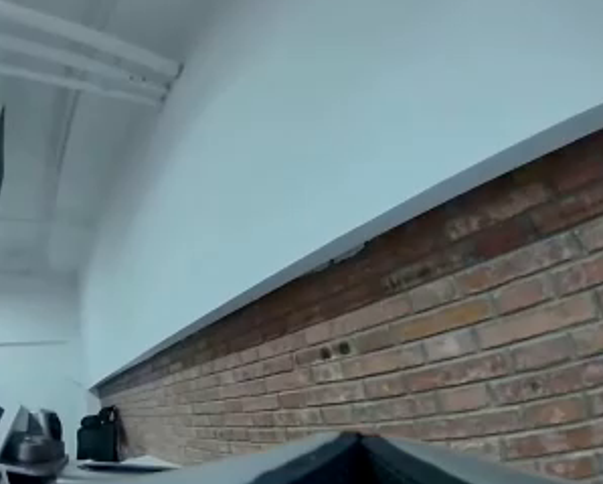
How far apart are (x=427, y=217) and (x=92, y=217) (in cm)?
359.2

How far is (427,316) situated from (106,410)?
352.1 centimetres

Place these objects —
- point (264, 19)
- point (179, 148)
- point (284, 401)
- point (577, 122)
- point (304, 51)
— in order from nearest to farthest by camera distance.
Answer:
point (577, 122), point (304, 51), point (284, 401), point (264, 19), point (179, 148)

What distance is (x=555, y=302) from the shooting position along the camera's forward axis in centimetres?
42.6

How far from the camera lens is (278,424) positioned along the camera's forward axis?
0.911 meters

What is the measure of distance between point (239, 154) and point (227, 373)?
818 mm

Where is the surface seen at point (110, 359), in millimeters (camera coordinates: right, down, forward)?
(-1598, 908, 2253)

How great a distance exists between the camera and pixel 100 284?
2.626 metres

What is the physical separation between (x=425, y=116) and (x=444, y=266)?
30.4 centimetres

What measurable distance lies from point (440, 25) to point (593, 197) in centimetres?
44.8

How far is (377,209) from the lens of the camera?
22.66 inches

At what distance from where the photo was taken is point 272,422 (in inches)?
36.75

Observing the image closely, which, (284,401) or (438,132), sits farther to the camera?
(284,401)

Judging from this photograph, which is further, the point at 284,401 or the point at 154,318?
the point at 154,318

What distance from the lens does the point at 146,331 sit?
1.511 metres

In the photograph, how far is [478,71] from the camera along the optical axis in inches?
17.96

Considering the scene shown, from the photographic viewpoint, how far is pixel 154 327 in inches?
55.83

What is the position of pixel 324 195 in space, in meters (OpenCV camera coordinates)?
(0.051, -0.105, 0.685)

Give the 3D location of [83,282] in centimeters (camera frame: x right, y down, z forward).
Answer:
(-277.3, 43.9, 355.9)

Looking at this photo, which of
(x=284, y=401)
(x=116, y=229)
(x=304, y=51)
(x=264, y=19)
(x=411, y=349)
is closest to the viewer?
(x=411, y=349)

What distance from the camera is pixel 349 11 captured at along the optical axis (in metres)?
0.716

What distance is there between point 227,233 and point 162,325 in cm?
67.6

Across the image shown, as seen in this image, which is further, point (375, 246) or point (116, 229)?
point (116, 229)
